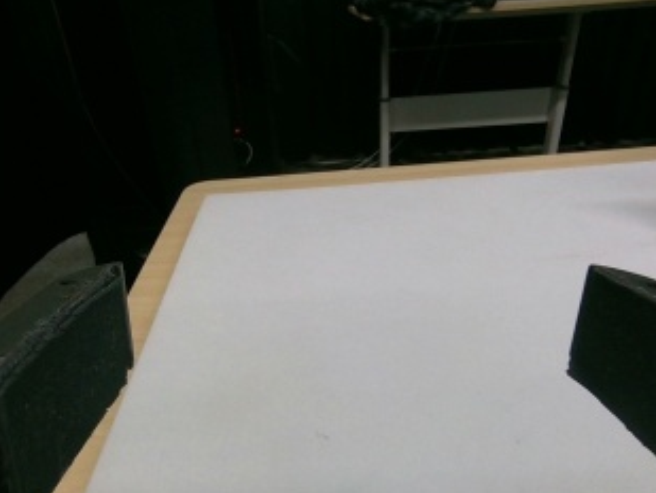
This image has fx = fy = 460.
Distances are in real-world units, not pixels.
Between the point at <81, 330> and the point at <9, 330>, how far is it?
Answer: 0.010 m
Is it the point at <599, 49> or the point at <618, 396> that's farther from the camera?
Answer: the point at <599, 49>
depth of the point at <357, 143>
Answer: 1.886 m
